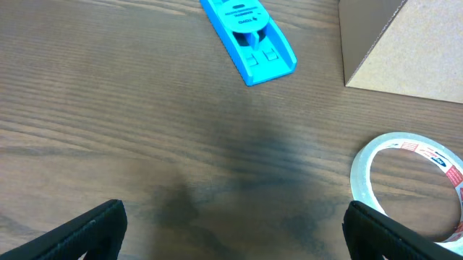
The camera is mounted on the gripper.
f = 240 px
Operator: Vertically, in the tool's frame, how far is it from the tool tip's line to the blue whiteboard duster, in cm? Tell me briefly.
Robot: Just 5.9 cm up.
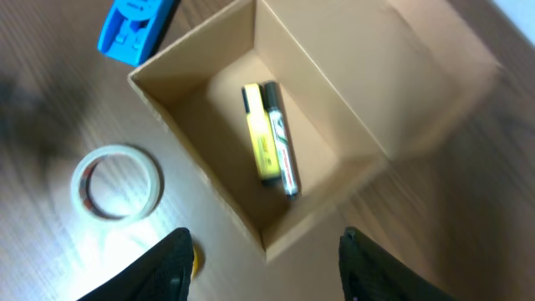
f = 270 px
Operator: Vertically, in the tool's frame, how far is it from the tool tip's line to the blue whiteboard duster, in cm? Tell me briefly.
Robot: Just 8.0 cm up.
